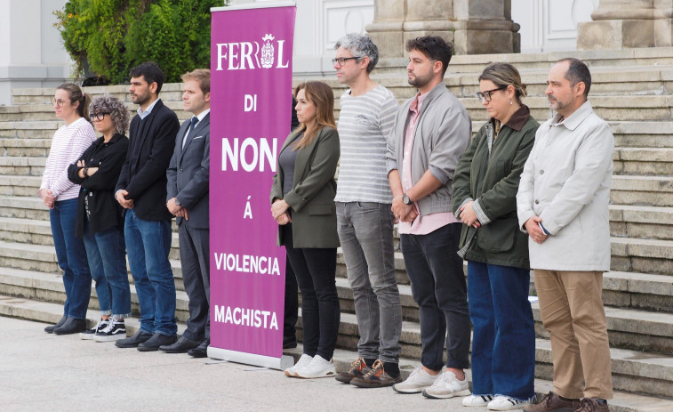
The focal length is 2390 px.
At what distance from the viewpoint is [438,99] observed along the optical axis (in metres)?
14.0

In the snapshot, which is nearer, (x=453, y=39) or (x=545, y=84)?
(x=545, y=84)

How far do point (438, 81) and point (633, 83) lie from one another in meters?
5.51

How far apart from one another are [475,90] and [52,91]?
9.07 metres

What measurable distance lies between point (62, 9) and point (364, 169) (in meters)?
28.8

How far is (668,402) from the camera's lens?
1272 centimetres

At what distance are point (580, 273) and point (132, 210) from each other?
20.5 feet

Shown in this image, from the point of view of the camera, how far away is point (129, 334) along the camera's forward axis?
739 inches

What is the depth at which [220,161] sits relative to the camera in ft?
54.1

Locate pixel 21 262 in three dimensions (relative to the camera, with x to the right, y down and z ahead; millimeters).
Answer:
(-3106, 561, 23548)

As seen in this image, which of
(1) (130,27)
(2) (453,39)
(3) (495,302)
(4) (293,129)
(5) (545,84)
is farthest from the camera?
(1) (130,27)

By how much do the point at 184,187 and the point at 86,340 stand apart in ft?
7.27

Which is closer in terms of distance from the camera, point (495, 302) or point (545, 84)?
point (495, 302)

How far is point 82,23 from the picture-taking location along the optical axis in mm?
31670

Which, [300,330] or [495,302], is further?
[300,330]

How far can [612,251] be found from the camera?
51.5ft

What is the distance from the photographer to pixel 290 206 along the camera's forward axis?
15.2m

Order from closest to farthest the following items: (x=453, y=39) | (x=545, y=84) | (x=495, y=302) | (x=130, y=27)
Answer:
(x=495, y=302) → (x=545, y=84) → (x=453, y=39) → (x=130, y=27)

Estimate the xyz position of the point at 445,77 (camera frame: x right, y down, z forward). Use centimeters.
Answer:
(100, -117, 2177)

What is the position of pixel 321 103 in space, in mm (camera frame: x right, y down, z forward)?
(-96, -649, 15152)

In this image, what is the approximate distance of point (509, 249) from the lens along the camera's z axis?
12905 mm

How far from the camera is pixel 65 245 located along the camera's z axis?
19.5m

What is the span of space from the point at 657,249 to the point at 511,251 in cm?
251
